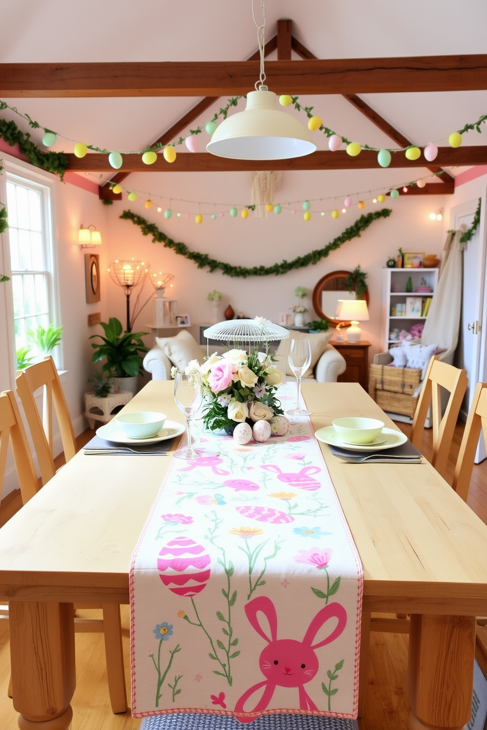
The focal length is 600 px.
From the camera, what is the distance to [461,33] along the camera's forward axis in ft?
12.6

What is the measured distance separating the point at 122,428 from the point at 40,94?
6.39 feet

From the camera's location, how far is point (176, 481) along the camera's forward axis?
63.5 inches

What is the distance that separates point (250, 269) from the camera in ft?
21.7

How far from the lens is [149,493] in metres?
1.53

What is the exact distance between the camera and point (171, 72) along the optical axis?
9.51ft

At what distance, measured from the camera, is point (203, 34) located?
4613 millimetres

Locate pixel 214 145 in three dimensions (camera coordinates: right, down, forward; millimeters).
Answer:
(-98, -739, 2018)

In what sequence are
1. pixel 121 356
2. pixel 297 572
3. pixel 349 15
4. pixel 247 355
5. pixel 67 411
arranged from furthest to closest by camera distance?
1. pixel 121 356
2. pixel 349 15
3. pixel 67 411
4. pixel 247 355
5. pixel 297 572

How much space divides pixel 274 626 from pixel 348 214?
591 centimetres

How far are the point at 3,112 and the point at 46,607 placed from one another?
354 centimetres

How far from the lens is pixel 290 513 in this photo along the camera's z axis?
140 cm

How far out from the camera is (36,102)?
3988mm

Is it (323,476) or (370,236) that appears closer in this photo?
(323,476)

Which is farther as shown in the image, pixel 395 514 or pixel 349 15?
pixel 349 15

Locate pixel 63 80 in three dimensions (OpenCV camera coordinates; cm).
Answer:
(-87, -138, 290)

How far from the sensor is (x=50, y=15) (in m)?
3.41

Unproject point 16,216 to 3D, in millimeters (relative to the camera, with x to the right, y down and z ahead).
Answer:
(-1607, -1054, 4234)

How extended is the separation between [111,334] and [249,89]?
3160 millimetres

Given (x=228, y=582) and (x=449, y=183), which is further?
(x=449, y=183)

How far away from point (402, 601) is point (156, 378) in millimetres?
4352

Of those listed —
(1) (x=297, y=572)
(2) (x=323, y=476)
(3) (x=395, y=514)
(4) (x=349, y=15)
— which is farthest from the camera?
(4) (x=349, y=15)

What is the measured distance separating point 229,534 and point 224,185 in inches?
226
